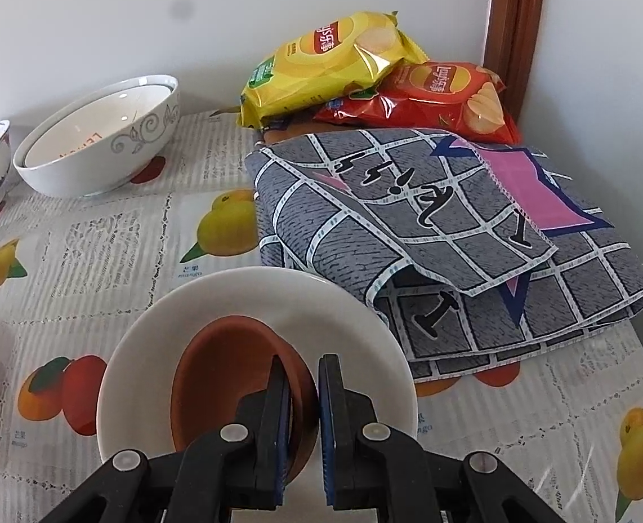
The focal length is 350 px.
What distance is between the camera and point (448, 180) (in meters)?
0.231

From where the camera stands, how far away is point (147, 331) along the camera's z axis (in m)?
0.132

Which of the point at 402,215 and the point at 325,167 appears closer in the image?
the point at 402,215

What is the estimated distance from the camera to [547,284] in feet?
0.614

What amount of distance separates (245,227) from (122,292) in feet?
0.333

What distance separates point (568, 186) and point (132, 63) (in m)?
0.495

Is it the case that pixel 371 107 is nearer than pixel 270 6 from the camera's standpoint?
Yes

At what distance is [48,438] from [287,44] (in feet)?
1.323

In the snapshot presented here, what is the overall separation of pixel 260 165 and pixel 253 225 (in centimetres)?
4.9

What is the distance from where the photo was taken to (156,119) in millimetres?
263

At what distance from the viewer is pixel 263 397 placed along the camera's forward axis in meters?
0.093

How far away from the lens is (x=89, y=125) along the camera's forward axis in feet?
1.100

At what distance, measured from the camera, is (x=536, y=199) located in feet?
0.721

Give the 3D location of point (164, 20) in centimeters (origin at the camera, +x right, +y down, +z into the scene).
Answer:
(-18.6, -30.0, 31.8)

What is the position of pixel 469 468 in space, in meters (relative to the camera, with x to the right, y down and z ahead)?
(0.033, 0.045, 0.061)

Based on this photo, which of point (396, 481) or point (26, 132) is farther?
point (26, 132)

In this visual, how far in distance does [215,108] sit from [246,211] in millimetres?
248

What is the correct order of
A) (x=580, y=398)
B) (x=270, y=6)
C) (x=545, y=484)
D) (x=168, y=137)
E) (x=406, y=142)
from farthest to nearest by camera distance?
(x=270, y=6) → (x=168, y=137) → (x=406, y=142) → (x=580, y=398) → (x=545, y=484)

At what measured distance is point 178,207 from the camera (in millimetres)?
260

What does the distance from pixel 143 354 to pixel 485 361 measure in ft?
0.571

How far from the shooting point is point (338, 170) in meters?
0.231

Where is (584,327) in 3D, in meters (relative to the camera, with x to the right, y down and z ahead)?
(0.164, 0.038, 0.167)

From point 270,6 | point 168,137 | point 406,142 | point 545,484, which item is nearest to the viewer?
point 545,484
